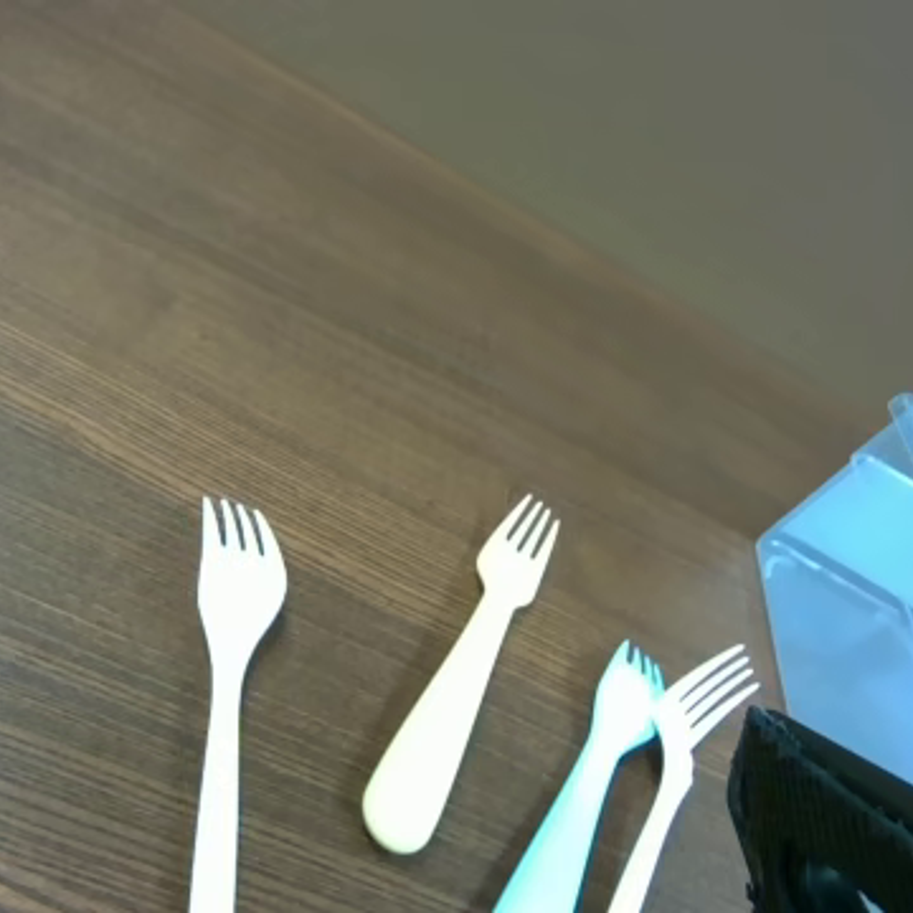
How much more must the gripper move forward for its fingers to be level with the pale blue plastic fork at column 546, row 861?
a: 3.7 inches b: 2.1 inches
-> a
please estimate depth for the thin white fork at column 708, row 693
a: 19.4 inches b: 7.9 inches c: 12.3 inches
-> c
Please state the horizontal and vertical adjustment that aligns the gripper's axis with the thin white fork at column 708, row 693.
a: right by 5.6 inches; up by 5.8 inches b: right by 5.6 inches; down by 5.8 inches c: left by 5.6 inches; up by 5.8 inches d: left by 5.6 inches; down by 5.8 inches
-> b
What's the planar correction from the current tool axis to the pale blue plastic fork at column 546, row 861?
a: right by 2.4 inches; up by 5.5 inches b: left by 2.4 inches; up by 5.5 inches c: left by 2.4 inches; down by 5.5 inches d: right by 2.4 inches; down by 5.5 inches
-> d
